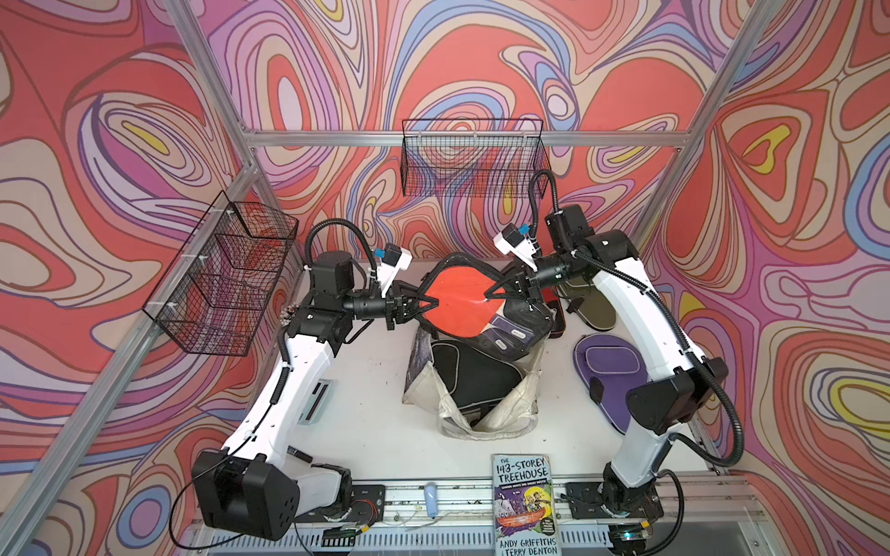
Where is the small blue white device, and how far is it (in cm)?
(430, 488), 73.9 cm
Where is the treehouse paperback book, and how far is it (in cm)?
(524, 523), 70.2 cm
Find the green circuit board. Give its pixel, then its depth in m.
(335, 537), 0.721 m
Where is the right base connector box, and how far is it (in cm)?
(626, 539), 71.5 cm
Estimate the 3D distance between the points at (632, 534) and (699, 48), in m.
1.089
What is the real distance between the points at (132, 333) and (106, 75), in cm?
42.4
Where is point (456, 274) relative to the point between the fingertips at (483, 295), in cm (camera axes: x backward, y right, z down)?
3.8, -5.3, -3.9
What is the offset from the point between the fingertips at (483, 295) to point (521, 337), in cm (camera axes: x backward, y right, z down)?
-4.1, 8.5, 8.8
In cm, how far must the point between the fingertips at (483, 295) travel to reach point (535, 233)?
15.6
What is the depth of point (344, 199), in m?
1.073
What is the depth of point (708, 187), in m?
0.859
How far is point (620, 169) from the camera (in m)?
1.008
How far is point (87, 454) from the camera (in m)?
0.493
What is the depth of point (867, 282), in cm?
54.7
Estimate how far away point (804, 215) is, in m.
0.633
